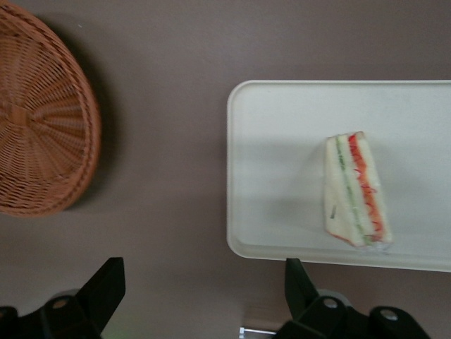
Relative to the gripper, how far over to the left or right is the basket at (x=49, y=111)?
About 246 millimeters left.

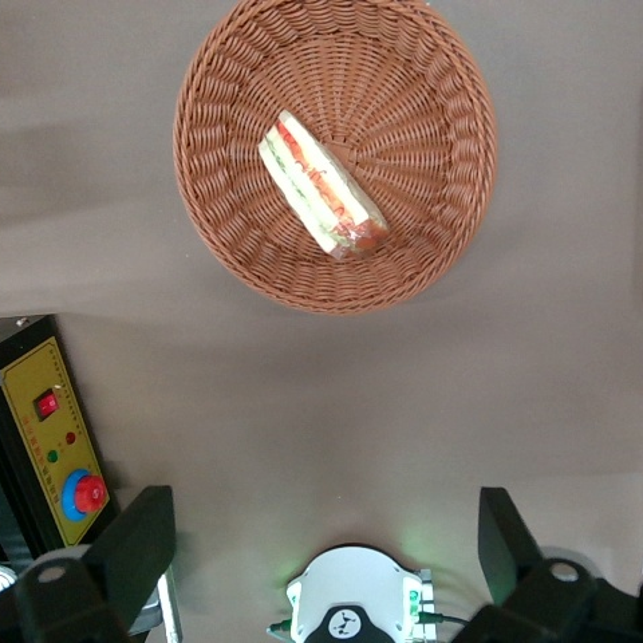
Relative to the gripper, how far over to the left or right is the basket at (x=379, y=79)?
About 24 millimeters right.

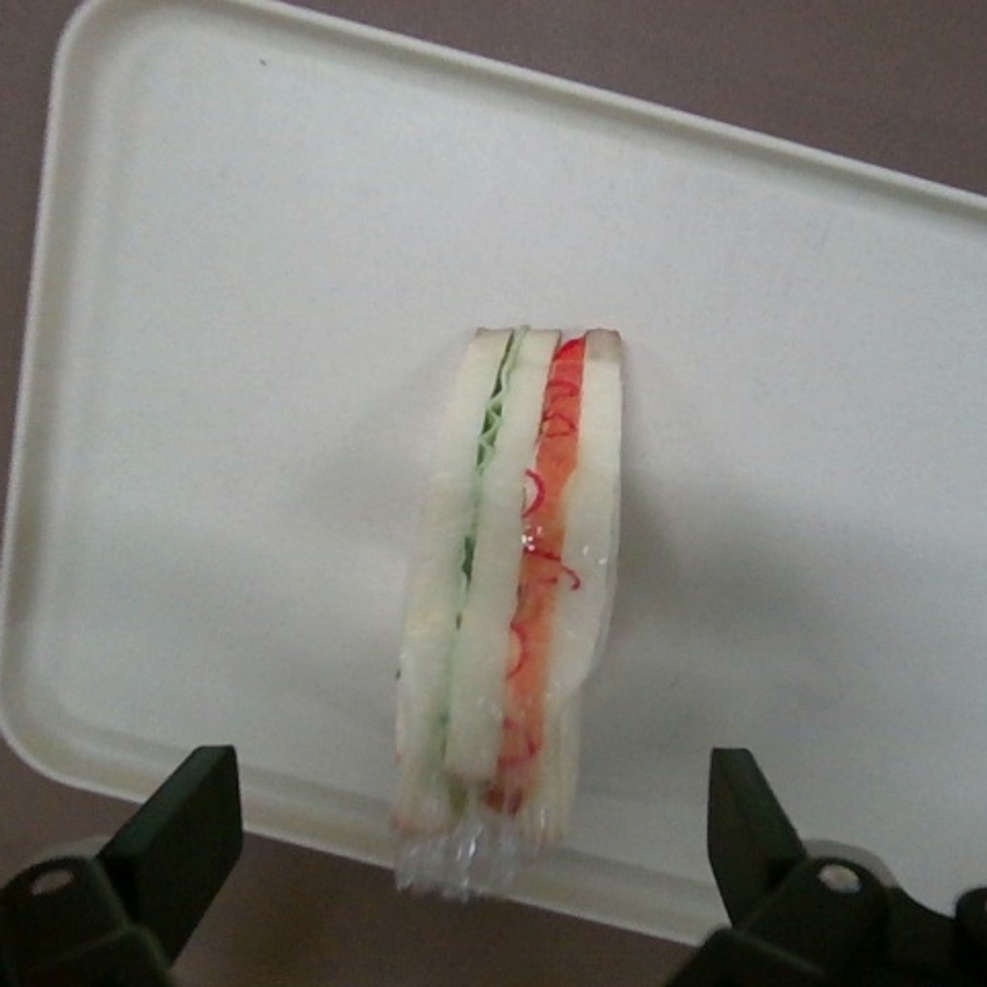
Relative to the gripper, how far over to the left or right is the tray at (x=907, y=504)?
About 132 millimeters right.

